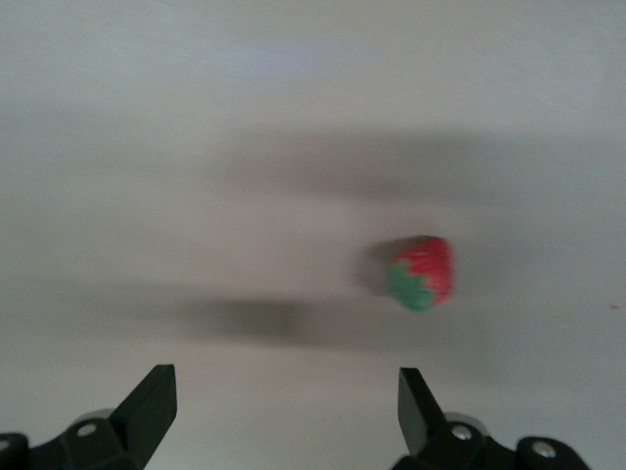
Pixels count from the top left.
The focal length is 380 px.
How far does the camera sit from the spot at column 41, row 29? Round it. ~6 inches
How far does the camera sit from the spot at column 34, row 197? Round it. ~7 inches
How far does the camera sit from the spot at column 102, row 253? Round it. ~8 inches
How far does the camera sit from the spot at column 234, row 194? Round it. ~7 inches
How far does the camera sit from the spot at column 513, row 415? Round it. ~10 inches
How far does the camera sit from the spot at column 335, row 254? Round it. ~8 inches
